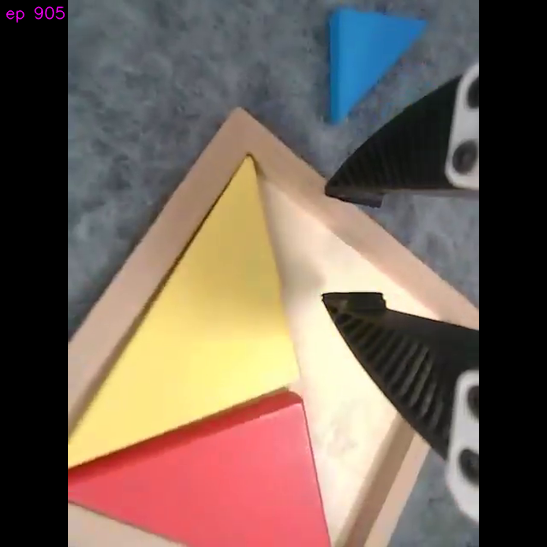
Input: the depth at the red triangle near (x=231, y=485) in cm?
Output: 11.0
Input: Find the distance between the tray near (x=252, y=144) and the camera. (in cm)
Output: 11.2
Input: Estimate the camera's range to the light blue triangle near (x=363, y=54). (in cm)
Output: 12.4
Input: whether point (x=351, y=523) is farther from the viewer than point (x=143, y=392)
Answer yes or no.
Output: Yes
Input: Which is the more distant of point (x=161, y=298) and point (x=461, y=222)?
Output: point (x=461, y=222)
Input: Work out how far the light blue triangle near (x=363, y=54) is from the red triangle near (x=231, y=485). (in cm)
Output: 13.7
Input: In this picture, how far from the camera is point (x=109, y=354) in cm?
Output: 9.8
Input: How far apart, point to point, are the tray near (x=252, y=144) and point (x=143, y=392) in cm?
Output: 7.4
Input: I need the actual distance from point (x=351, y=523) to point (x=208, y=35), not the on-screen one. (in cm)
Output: 16.5
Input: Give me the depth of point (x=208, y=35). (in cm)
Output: 11.4
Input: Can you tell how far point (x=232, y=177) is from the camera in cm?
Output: 10.9
